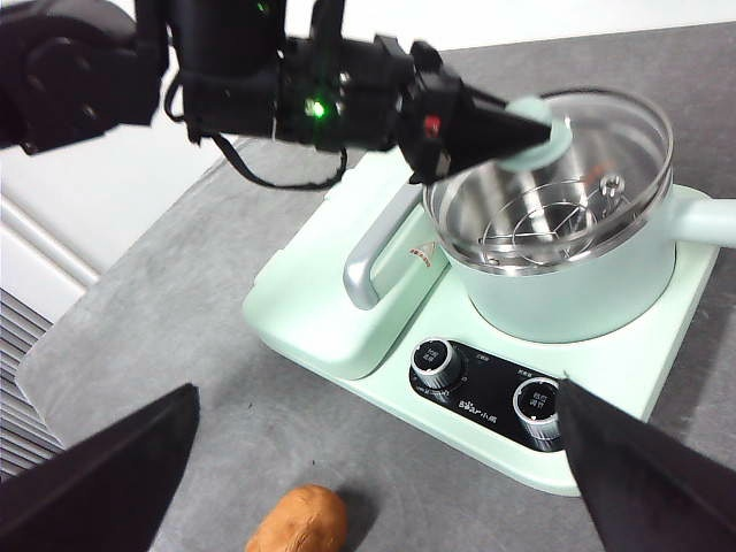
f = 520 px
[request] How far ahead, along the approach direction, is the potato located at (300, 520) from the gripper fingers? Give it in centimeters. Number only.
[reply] 17.8
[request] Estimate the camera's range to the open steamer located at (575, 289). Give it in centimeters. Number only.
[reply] 31.7
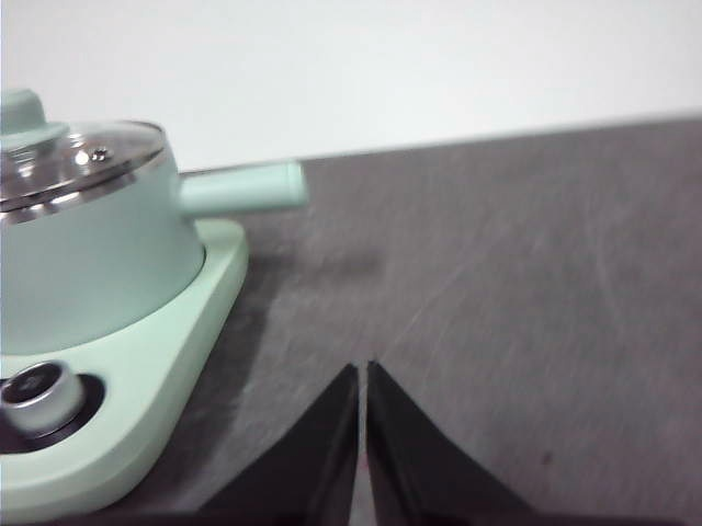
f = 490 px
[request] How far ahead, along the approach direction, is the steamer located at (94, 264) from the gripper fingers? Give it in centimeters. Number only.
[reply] 15.2
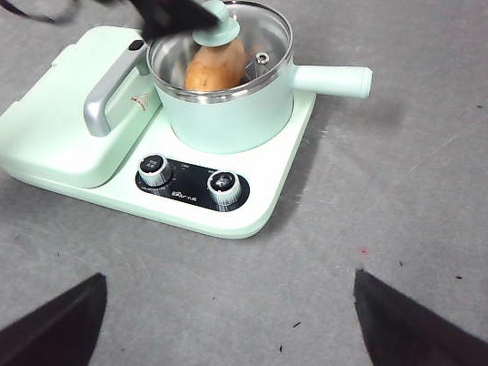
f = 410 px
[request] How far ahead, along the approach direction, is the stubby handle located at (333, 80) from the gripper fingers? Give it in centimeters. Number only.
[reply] 33.1
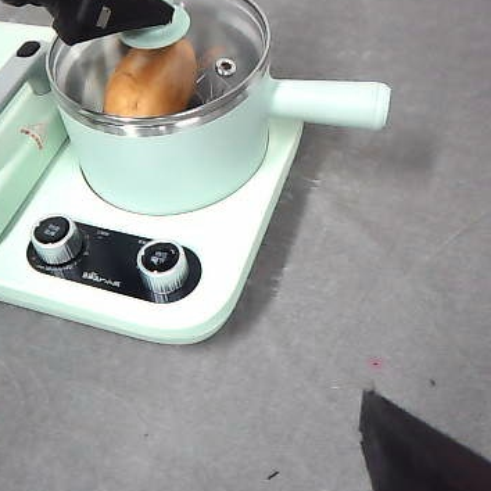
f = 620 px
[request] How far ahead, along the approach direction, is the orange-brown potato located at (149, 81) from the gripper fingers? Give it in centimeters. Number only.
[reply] 34.3
